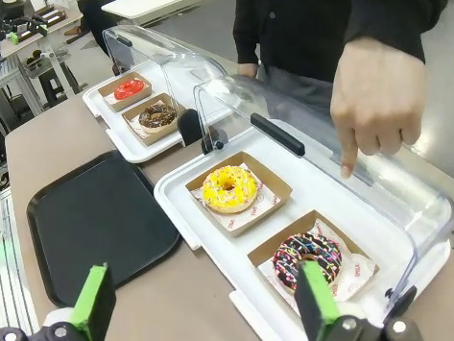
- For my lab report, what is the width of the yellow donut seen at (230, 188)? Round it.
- 4 inches.
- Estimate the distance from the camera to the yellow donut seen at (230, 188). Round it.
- 23 inches.
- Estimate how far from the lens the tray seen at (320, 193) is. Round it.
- 22 inches.
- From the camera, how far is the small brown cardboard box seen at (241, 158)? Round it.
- 25 inches.
